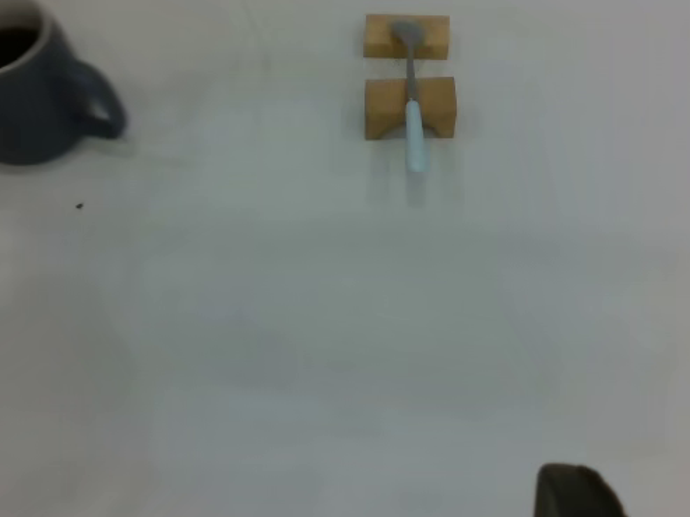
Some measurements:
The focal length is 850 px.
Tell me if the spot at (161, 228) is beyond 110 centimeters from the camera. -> no
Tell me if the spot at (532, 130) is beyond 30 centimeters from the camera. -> yes
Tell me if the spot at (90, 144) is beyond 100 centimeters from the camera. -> no
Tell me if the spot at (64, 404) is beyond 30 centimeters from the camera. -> yes
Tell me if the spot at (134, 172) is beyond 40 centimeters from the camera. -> yes
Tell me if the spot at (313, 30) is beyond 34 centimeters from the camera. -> yes
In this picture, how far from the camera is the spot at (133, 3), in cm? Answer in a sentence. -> That's 66.4 centimeters.
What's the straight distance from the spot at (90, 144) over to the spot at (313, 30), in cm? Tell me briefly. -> Best guess: 19.0 centimeters.
